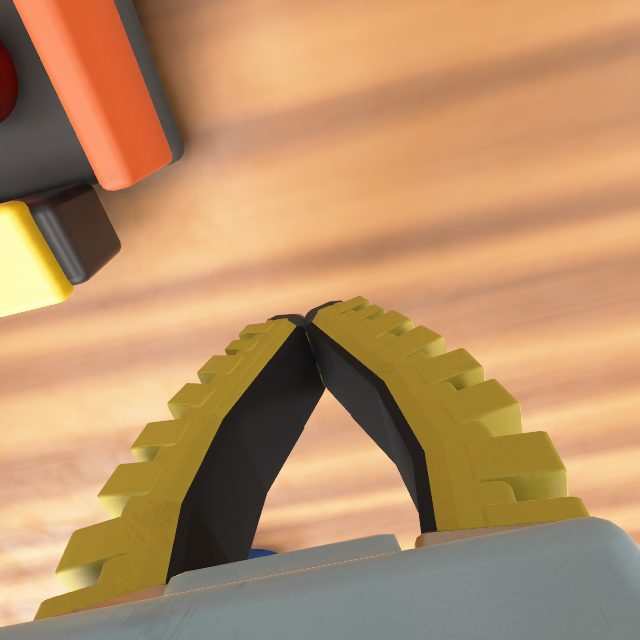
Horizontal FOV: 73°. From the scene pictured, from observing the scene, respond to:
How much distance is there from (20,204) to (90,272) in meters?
0.027

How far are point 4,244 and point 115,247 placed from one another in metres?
0.039

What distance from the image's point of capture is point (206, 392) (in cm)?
10.6

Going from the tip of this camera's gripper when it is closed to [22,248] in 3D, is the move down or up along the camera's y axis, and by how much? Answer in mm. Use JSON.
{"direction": "up", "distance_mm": 31}

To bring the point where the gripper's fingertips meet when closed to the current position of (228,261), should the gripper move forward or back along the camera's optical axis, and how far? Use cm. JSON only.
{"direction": "forward", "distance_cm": 5.5}

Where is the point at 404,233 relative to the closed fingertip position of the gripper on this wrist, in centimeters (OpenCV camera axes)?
(3.9, -4.8, 5.2)

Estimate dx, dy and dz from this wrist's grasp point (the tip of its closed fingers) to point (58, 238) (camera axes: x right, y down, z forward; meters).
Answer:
(-0.079, -0.035, -0.008)

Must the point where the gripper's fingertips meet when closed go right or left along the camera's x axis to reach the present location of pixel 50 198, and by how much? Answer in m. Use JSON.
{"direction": "left", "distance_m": 0.082}

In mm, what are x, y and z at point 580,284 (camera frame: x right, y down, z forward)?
(126, -17, 208)

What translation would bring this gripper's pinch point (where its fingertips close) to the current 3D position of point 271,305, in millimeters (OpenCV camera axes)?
(-22, -17, 66)

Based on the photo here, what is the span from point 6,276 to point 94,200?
40mm

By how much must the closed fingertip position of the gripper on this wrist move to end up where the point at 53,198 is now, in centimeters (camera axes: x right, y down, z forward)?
(-8.1, -4.7, -0.7)

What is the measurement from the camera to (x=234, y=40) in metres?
0.155

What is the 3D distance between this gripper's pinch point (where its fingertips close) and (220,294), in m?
0.081

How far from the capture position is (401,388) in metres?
0.089

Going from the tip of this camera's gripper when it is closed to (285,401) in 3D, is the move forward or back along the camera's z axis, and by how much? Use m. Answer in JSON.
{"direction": "back", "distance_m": 0.021}

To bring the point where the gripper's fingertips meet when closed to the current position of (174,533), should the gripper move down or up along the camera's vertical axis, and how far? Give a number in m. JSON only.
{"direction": "down", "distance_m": 0.027}

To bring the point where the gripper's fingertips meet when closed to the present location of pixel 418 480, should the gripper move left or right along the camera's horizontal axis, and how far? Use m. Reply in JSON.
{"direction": "right", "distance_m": 0.017}

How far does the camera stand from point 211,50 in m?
0.156

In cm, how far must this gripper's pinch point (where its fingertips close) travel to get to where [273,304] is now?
7.2
